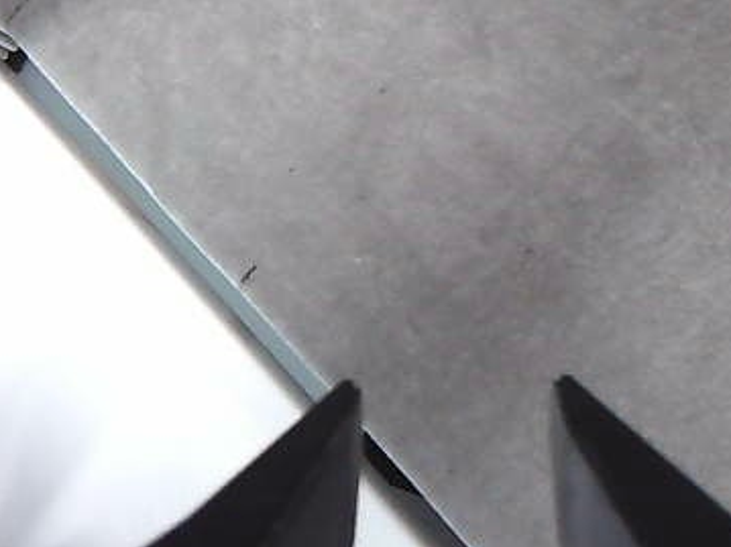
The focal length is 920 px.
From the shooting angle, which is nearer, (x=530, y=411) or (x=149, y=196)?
(x=530, y=411)

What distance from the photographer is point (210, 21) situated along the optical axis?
421mm

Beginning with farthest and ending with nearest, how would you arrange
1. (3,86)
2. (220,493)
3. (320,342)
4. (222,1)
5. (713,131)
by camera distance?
(3,86), (222,1), (320,342), (713,131), (220,493)

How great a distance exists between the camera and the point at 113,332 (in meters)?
0.396

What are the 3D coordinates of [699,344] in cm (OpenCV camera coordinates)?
(10.4, 2.3, 28.3)

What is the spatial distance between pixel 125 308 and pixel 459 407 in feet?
0.516

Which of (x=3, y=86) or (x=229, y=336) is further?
(x=3, y=86)

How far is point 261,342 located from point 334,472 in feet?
0.854

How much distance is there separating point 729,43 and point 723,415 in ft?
0.415

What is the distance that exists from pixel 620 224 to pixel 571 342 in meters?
0.043

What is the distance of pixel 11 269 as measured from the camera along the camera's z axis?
1.421 ft

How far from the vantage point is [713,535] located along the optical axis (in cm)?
8.2

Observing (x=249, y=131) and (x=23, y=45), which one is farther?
(x=23, y=45)

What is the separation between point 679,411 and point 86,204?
27.4 cm

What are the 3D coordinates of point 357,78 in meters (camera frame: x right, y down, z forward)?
(-0.004, -0.080, 0.373)

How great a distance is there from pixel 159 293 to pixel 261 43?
0.382ft

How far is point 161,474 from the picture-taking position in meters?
0.364

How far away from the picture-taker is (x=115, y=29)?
448 mm

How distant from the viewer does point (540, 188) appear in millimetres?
321

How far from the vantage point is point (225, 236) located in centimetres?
38.3

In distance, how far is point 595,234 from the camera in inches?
12.09

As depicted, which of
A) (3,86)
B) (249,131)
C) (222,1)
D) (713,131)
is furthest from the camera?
(3,86)

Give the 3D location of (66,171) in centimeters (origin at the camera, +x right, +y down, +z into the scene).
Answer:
(-13.7, -4.8, 43.6)
